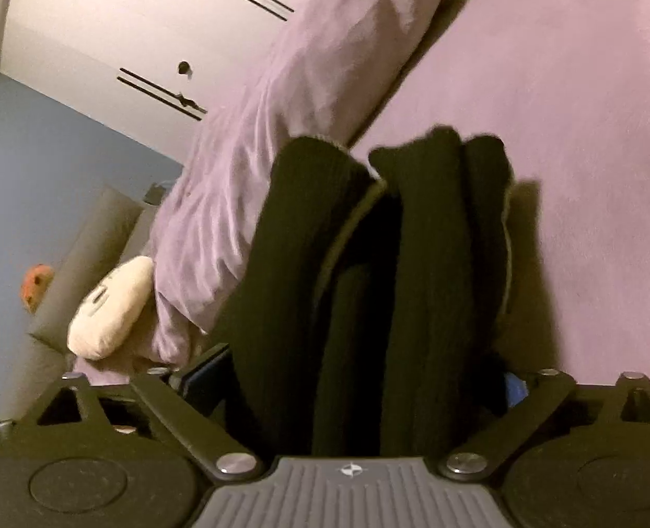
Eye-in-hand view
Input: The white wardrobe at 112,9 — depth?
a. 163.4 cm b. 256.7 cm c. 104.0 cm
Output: a
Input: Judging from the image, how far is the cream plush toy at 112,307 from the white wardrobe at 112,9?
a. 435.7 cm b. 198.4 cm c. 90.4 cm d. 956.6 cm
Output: b
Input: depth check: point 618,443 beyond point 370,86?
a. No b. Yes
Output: a
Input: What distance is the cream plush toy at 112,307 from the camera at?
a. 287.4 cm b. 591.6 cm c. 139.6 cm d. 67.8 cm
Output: d
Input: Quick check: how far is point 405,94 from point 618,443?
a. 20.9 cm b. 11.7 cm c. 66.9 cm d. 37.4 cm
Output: d
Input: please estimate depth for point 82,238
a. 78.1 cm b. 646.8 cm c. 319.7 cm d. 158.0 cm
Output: d
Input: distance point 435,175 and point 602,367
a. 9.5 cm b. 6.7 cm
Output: a
